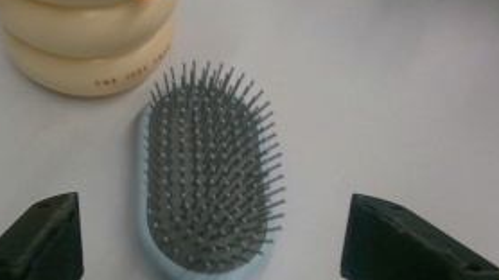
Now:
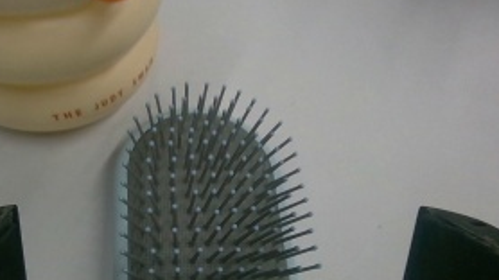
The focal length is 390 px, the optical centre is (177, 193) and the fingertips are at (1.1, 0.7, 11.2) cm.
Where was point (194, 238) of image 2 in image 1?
[196, 175]
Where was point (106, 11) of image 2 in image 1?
[139, 5]
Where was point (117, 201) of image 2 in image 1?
[140, 150]
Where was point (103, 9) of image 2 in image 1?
[137, 3]
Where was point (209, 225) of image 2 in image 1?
[207, 167]
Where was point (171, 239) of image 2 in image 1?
[179, 177]
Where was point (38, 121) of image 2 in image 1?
[84, 86]
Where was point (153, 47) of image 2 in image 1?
[171, 34]
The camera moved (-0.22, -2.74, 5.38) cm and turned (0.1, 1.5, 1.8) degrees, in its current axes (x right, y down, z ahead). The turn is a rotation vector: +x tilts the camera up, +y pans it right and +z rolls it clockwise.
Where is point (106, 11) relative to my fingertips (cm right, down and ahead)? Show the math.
In image 1: (139, 5)
Lens distortion: small
Corrected for the turn = (139, 5) rotated by (-0.1, -1.5, -1.8) degrees = (123, 7)
Shift in x = 123 - 106 = 17 px
Pixels from centre = 123 - 177 = -54 px
Depth = (focal length * move right - pixels from centre * move ahead) / shift = (390 * (-0.22) - (-54) * 5.38) / 17 = (-85.8 - (-290.52)) / 17 = 204.72 / 17 = 12.0 cm
Right of the camera = (x - centre x) * depth / focal length = (106 - 177) * 12.0 / 390 = -2.2 cm
Down from the camera = (y - centre y) * depth / focal length = (11 - 193) * 12.0 / 390 = -5.6 cm
From the fingertips = (right, down, depth) - fingertips = (-2.2, -5.6, 12.0) - (1.1, 0.7, 11.2) = (-3.3, -6.3, 0.8) cm
Between the fingers? no
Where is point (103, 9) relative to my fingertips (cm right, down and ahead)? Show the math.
In image 1: (137, 3)
Lens distortion: small
Corrected for the turn = (137, 3) rotated by (-0.1, -1.5, -1.8) degrees = (121, 5)
Shift in x = 121 - 103 = 18 px
Pixels from centre = 121 - 177 = -56 px
Depth = (focal length * move right - pixels from centre * move ahead) / shift = (390 * (-0.22) - (-56) * 5.38) / 18 = (-85.8 - (-301.28)) / 18 = 215.48 / 18 = 12.0 cm
Right of the camera = (x - centre x) * depth / focal length = (103 - 177) * 12.0 / 390 = -2.3 cm
Down from the camera = (y - centre y) * depth / focal length = (9 - 193) * 12.0 / 390 = -5.7 cm
From the fingertips = (right, down, depth) - fingertips = (-2.3, -5.7, 12.0) - (1.1, 0.7, 11.2) = (-3.4, -6.4, 0.8) cm
Between the fingers? no
